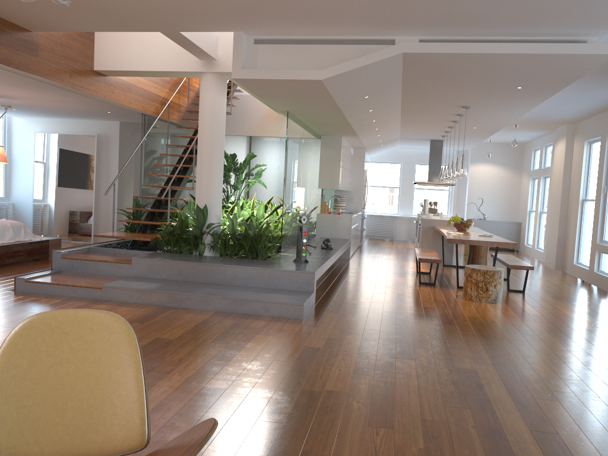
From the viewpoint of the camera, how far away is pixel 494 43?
465cm

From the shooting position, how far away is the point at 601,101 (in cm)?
742

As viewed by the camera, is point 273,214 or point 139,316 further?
point 273,214

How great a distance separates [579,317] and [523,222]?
7655 millimetres

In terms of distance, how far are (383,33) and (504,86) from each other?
194 cm

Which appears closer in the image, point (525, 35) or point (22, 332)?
point (22, 332)

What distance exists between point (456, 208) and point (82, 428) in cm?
1350

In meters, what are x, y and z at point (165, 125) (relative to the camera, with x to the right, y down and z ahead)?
(-2.33, -1.73, 8.90)

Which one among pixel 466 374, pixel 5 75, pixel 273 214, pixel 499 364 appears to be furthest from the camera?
pixel 273 214

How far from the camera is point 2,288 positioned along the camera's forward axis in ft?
18.6

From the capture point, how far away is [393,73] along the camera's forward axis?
18.1 feet

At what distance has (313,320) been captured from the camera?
5005mm

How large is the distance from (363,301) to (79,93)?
4345mm

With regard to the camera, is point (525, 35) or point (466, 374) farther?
point (525, 35)

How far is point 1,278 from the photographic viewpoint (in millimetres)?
6190

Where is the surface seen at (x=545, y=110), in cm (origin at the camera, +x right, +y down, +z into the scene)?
(384, -187, 835)

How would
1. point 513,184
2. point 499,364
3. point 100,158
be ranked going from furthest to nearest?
point 513,184
point 100,158
point 499,364

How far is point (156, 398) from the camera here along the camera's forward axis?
300 centimetres

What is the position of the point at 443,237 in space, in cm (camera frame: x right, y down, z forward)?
(251, 17, 949)

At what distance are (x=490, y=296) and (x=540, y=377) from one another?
104 inches

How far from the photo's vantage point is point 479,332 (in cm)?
490

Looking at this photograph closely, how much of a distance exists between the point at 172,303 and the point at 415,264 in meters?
5.46

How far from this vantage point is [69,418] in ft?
5.83
